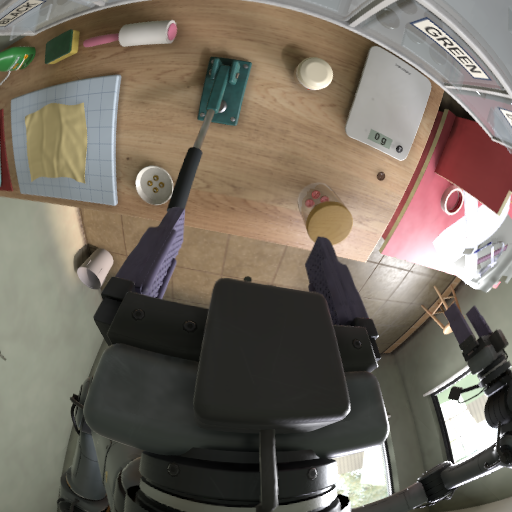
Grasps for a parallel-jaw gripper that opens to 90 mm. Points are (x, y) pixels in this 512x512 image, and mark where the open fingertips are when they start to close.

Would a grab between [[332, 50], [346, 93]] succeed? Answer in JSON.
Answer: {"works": false, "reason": "misses"}

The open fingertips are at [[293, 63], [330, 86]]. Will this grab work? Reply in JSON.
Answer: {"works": true}

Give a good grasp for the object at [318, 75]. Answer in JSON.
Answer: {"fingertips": [[298, 57], [324, 92]]}

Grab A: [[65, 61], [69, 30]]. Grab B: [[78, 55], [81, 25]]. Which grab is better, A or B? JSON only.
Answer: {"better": "A", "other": "slips"}

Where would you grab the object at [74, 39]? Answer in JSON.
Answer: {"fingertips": [[71, 59], [75, 27]]}

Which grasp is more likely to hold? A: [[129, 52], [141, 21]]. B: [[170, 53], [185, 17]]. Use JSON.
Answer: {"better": "A", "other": "slips"}

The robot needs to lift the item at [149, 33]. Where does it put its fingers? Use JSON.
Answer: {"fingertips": [[145, 49], [153, 19]]}

